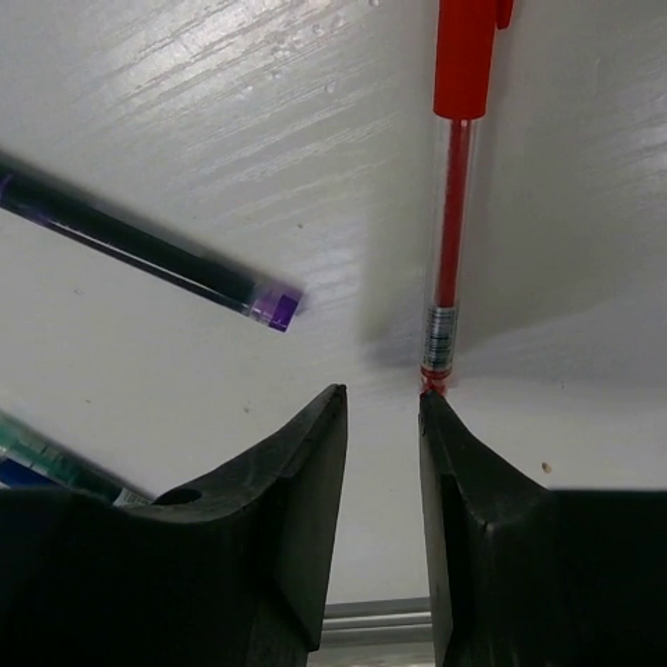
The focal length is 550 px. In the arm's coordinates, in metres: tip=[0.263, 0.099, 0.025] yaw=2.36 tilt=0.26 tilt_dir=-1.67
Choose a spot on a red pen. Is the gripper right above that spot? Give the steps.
Red pen: at (468, 21)
Going straight down, the gripper lands at: (391, 365)
Error right in the image ≈ 0.017 m
Error up in the image ≈ 0.090 m
Image right, in the arm's axes = (cos(yaw), sin(yaw)) = (cos(2.36), sin(2.36)) = (-0.710, 0.704)
Image up, in the arm's axes = (-sin(yaw), cos(yaw)) = (-0.704, -0.710)
Move = error right × image right + error up × image up = 0.017 × (-0.710, 0.704) + 0.090 × (-0.704, -0.710) = (-0.075, -0.052) m
Goal = tip + move = (0.263, 0.099) + (-0.075, -0.052) = (0.188, 0.047) m
Length of the move = √((-0.075)² + (-0.052)²) = 0.091 m
Lined up (within 0.02 m)? 0.091 ≥ 0.02, so no
